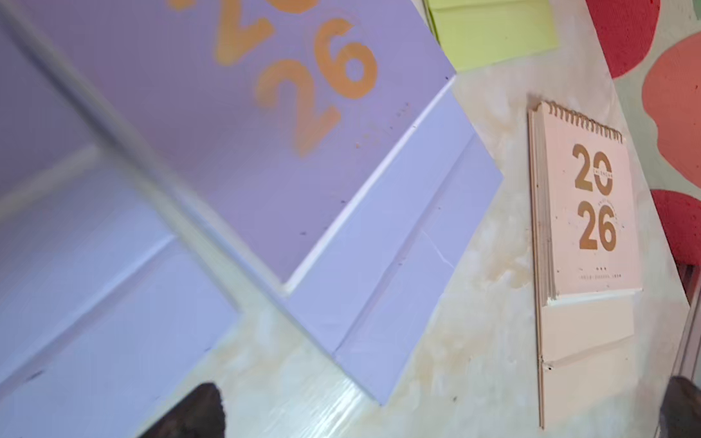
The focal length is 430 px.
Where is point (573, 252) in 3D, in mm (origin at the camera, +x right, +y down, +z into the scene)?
(171, 25, 310)

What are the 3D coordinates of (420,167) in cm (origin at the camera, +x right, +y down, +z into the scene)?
(4.1, -2.8, 24.4)

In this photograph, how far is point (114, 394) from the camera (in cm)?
16.8

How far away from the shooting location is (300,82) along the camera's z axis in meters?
0.20

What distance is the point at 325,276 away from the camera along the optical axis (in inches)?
8.29

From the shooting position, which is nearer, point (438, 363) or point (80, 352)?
point (80, 352)

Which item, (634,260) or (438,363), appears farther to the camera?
(634,260)

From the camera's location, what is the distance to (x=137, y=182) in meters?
0.17

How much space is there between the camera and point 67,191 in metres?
0.16

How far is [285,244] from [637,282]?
1.135 ft

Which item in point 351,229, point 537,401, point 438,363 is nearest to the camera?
point 351,229

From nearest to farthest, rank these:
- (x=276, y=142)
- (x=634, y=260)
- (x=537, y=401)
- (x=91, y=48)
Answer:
(x=91, y=48) → (x=276, y=142) → (x=537, y=401) → (x=634, y=260)

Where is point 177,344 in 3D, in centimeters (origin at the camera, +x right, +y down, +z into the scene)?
(-6.0, 4.0, 17.8)

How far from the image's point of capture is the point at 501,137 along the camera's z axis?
0.29 meters

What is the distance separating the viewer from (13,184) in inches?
6.07

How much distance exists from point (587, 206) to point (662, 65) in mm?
232

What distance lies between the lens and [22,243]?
0.512ft

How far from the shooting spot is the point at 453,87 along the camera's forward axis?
263mm

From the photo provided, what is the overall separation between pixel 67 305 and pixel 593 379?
0.34 meters

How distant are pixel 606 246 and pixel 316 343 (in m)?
0.27

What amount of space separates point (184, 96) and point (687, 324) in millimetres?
553

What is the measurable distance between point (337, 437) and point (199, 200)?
0.379ft
